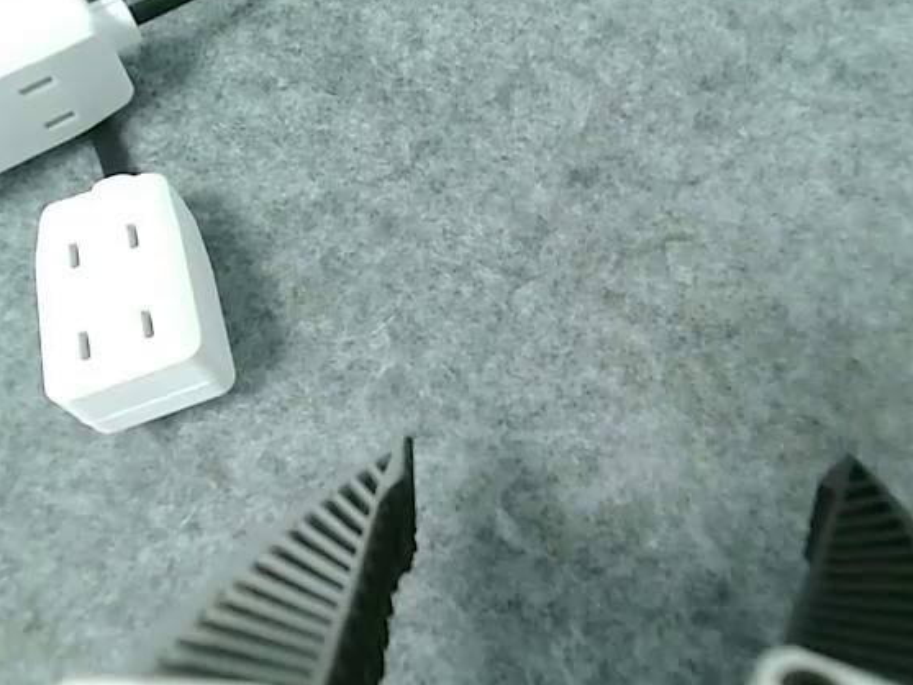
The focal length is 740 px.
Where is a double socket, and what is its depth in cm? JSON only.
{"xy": [130, 302], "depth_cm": 14.2}
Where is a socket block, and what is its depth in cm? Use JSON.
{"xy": [28, 69], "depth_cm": 15.1}
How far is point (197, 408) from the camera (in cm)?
15.7
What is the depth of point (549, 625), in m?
0.148
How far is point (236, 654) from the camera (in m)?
0.082
